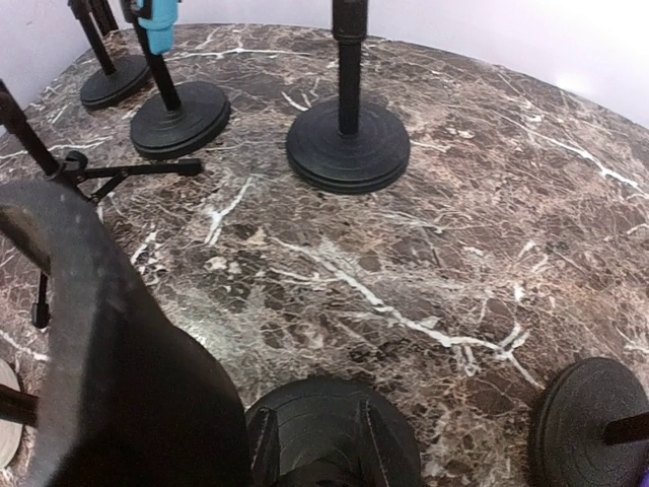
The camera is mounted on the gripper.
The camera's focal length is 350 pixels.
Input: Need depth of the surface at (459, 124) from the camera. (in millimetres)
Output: 314 millimetres.
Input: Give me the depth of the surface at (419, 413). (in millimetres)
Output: 190 millimetres.
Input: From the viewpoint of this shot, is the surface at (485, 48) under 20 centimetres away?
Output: No.
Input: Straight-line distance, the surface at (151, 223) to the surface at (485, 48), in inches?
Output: 18.4 inches.
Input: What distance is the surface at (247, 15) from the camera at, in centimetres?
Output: 47.4 centimetres.
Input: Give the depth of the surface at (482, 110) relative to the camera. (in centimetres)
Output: 32.6 centimetres.
